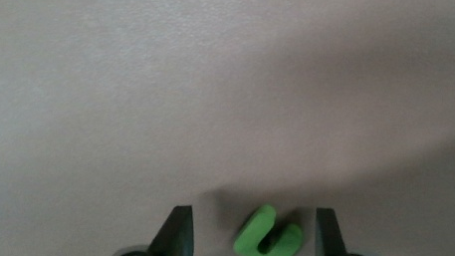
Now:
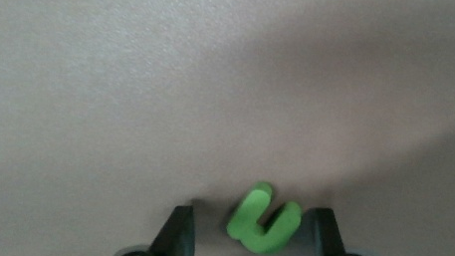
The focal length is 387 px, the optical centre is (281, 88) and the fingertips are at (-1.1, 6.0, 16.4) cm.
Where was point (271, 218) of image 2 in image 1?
[274, 238]
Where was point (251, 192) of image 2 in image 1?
[257, 213]
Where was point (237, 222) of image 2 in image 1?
[242, 240]
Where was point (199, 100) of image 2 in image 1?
[208, 106]
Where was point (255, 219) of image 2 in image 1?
[259, 239]
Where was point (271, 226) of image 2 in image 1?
[273, 246]
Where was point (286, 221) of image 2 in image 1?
[287, 242]
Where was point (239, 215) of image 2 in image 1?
[245, 234]
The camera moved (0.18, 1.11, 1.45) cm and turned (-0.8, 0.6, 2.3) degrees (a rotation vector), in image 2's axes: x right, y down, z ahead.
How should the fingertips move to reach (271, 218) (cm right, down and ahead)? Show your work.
Same point in image 1: (274, 238)
Lens distortion: small
Corrected for the turn = (274, 238) rotated by (0.8, -0.6, -2.3) degrees = (276, 232)
Parallax in y = 232 - 218 = 14 px
Pixels from centre = 232 - 88 = 144 px
Depth = (focal length · move down - pixels from centre · move ahead) / parallax = (387 · 1.11 - 144 · 1.45) / 14 = (429.57 - 208.8) / 14 = 220.77 / 14 = 15.8 cm
Right of the camera = (x - centre x) · depth / focal length = (271 - 281) · 15.8 / 387 = -0.4 cm
Down from the camera = (y - centre y) · depth / focal length = (218 - 88) · 15.8 / 387 = 5.3 cm
From the fingertips = (right, down, depth) - fingertips = (-0.4, 5.3, 15.8) - (-1.1, 6.0, 16.4) = (0.7, -0.7, -0.6) cm
Between the fingers? yes
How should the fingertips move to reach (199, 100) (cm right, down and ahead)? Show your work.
Same point in image 1: (208, 106)
Lens distortion: small
Corrected for the turn = (208, 106) rotated by (0.8, -0.6, -2.3) degrees = (205, 104)
Parallax in x = 205 - 199 = 6 px, too small to triangulate
Depth ≈ 15.3 cm
Right of the camera = (x - centre x) · depth / focal length = (199 - 281) · 15.3 / 387 = -3.2 cm
Down from the camera = (y - centre y) · depth / focal length = (100 - 88) · 15.3 / 387 = 0.5 cm
From the fingertips = (right, down, depth) - fingertips = (-3.2, 0.5, 15.3) - (-1.1, 6.0, 16.4) = (-2.1, -5.5, -1.1) cm
Between the fingers? no
